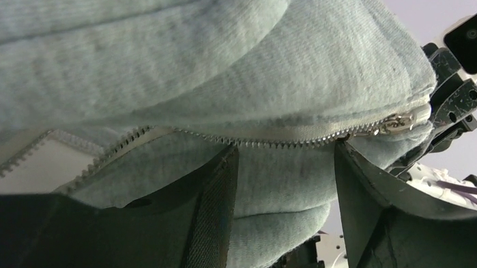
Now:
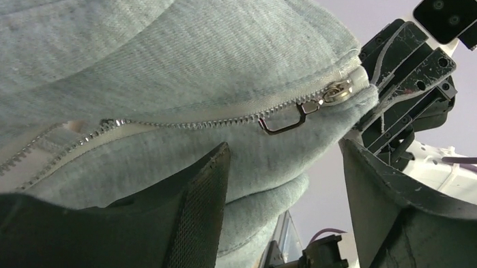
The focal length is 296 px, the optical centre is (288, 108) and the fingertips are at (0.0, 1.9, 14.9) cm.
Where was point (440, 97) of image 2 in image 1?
[461, 127]
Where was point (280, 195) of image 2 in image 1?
[309, 220]
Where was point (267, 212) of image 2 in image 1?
[294, 237]
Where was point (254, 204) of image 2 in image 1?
[282, 226]
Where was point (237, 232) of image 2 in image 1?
[261, 253]
